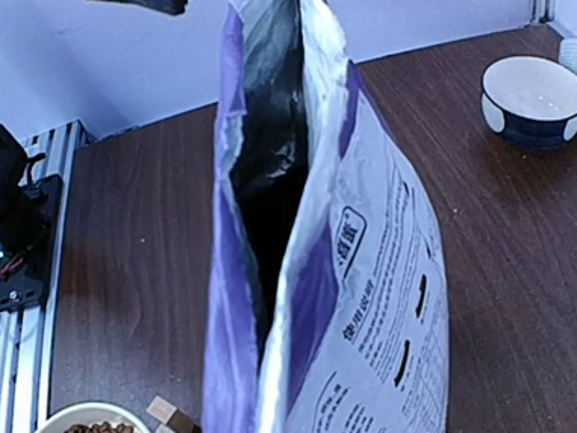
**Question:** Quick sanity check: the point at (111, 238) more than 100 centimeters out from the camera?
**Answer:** No.

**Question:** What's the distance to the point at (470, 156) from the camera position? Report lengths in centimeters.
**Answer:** 51.7 centimeters.

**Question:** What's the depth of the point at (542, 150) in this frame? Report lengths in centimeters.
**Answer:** 48.3 centimeters.

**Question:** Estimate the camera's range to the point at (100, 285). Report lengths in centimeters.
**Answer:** 49.4 centimeters.

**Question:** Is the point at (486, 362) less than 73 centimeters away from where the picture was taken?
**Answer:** Yes.

